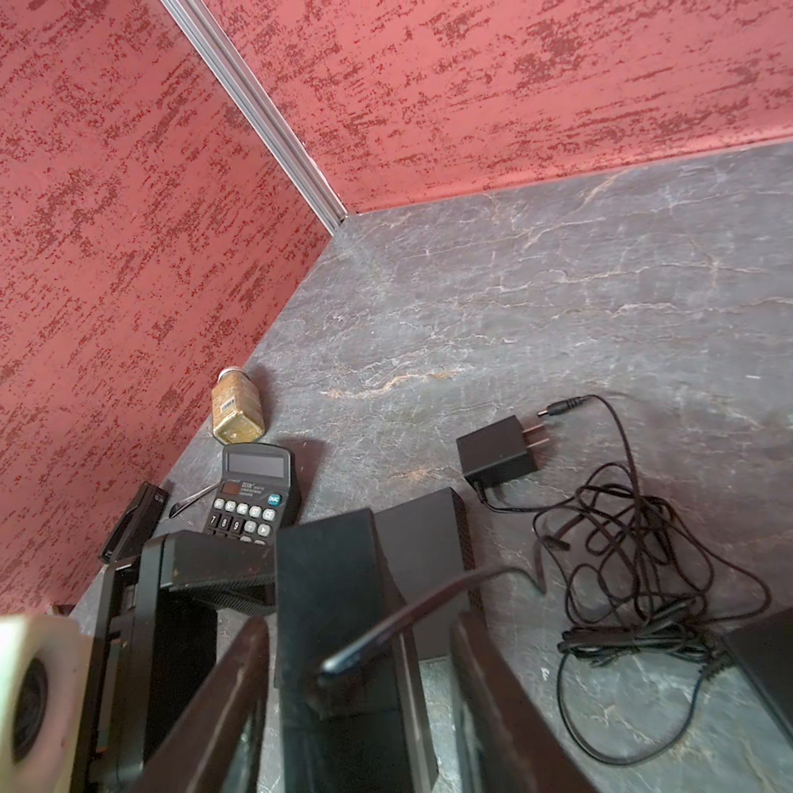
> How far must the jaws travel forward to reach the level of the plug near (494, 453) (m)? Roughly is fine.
Roughly 0.21 m ahead of the tips.
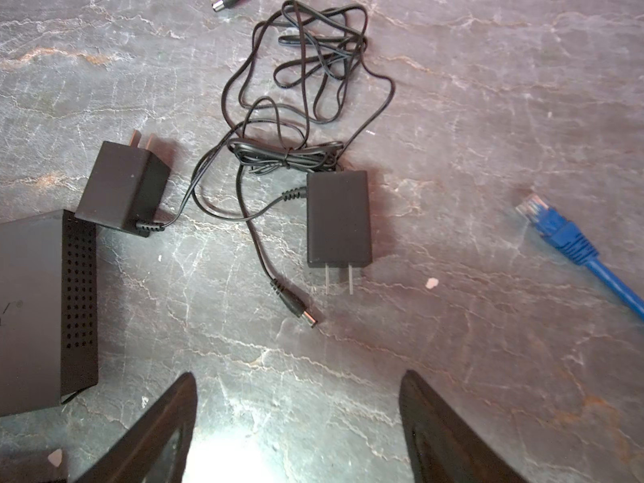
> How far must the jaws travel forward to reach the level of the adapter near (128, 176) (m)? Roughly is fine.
Roughly 0.10 m ahead of the tips.
